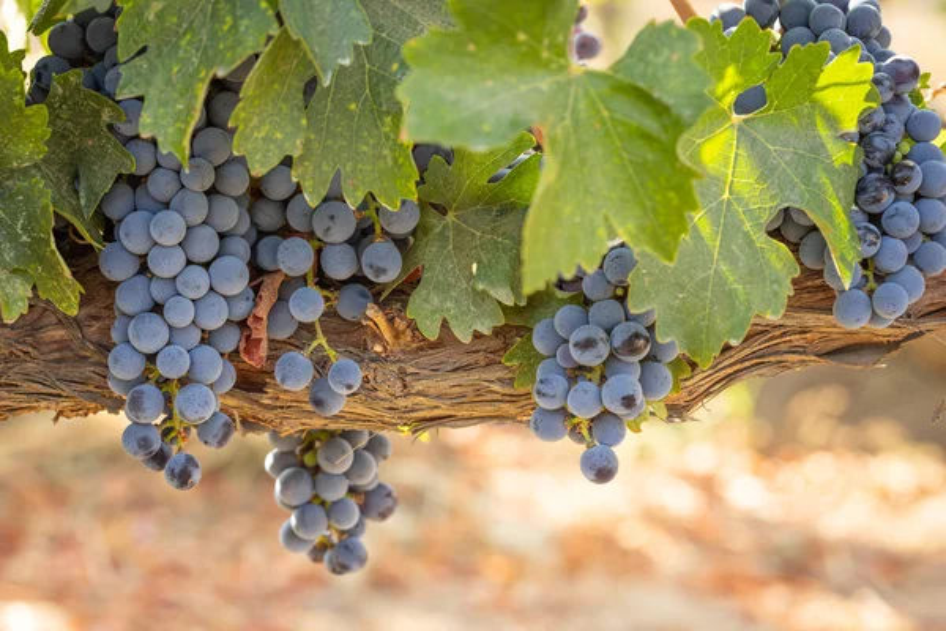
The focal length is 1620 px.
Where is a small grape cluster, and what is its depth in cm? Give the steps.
Pixel: (599, 368)
Endpoints: (587, 475), (615, 248)
Size in pixels = √((615 - 587)² + (475 - 248)²) = 229 px
Real size ≈ 7.7 cm
Distance = focal length × real size / size in pixels = 1620 × 7.7 / 229 = 54.5 cm
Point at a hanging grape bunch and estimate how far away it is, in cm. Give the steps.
Pixel: (330, 492)
Endpoints: (324, 431), (338, 573)
Size in pixels = √((338 - 324)² + (573 - 431)²) = 143 px
Real size ≈ 5.8 cm
Distance = focal length × real size / size in pixels = 1620 × 5.8 / 143 = 65.7 cm
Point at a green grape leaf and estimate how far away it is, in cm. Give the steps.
Pixel: (759, 188)
Endpoints: (689, 355), (812, 46)
Size in pixels = √((812 - 689)² + (355 - 46)²) = 333 px
Real size ≈ 11.0 cm
Distance = focal length × real size / size in pixels = 1620 × 11.0 / 333 = 53.5 cm
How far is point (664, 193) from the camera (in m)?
0.47
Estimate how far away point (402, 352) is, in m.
0.57
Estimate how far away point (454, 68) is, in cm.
45.8
